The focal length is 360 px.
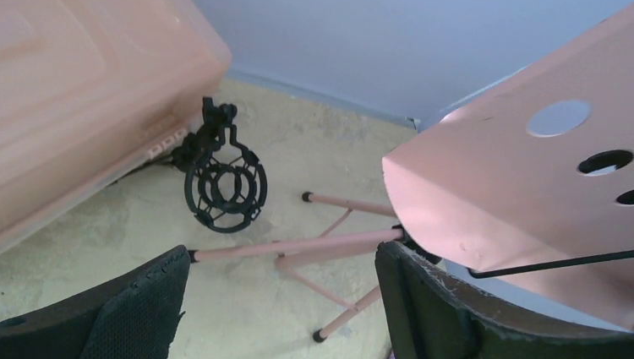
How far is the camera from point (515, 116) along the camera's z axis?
0.134 metres

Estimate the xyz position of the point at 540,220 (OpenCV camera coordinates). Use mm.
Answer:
(125, 23, 205)

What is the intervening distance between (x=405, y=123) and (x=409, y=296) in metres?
0.882

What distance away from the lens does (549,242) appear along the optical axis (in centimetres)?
22.7

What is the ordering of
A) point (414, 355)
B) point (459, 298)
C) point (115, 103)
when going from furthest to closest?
point (115, 103)
point (414, 355)
point (459, 298)

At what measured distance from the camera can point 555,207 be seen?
0.192m

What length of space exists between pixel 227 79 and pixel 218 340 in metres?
0.430

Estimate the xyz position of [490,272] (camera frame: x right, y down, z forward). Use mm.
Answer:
(85, 45, 177)

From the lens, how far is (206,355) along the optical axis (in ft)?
1.591

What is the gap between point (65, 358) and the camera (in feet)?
0.231

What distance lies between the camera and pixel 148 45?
1.103 ft

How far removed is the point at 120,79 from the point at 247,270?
343 millimetres

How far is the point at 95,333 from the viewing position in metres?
0.081

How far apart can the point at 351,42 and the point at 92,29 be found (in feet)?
1.500

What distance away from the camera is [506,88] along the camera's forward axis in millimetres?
126

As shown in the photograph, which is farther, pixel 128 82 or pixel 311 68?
pixel 311 68

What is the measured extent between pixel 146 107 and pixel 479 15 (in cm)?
60.2

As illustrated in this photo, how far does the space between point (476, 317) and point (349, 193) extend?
676 millimetres

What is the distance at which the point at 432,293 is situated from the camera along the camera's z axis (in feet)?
0.324

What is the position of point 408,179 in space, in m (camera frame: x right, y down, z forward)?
(0.041, 0.000, 0.164)

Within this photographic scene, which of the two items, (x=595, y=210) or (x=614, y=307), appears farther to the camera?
(x=614, y=307)

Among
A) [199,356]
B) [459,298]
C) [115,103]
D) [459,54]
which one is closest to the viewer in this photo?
[459,298]

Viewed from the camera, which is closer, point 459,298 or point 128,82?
point 459,298
